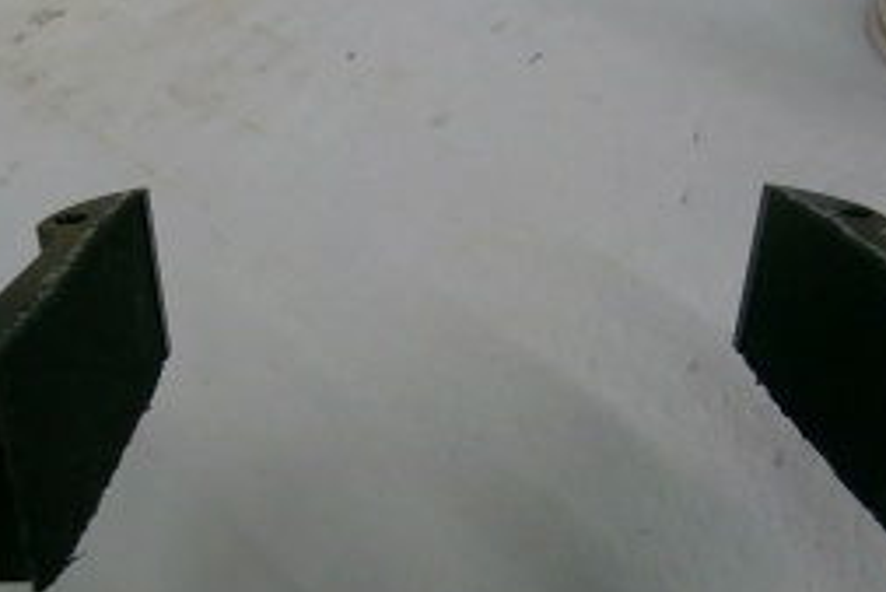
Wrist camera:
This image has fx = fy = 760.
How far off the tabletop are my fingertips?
The tips are 0.8 in up.
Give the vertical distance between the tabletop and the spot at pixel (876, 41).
It's 0.0 in up.
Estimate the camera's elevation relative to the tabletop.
The camera is at 4.5 in.
